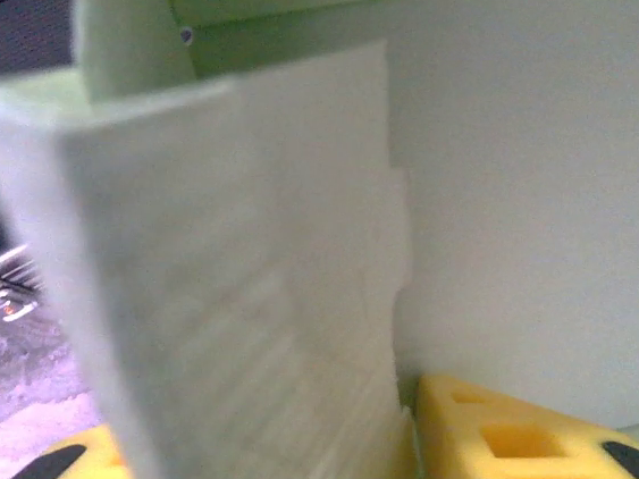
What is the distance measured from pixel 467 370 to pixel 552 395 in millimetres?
26

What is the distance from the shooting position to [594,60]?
80 mm

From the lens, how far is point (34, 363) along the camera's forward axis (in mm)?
293

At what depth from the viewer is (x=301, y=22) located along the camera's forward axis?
0.232 ft

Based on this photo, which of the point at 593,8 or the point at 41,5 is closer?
the point at 593,8

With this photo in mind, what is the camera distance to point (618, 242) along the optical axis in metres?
0.095

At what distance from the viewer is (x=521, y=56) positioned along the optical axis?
7.8cm

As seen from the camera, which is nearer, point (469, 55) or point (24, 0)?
point (469, 55)

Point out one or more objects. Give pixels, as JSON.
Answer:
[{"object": "box", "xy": [249, 301]}]

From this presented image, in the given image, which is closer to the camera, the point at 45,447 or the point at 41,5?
the point at 45,447

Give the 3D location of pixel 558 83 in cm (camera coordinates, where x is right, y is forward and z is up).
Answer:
(4.5, 8.1, 2.9)

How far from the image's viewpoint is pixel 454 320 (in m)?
0.094

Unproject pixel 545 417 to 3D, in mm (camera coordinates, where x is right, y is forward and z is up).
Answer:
(36, 69, -28)

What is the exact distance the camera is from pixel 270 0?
6.9 centimetres

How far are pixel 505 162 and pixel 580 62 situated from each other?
0.022 meters

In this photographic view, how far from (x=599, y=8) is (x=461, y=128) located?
0.033 meters

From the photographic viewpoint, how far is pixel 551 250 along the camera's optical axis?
0.307 feet

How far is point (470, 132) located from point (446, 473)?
5.9 centimetres
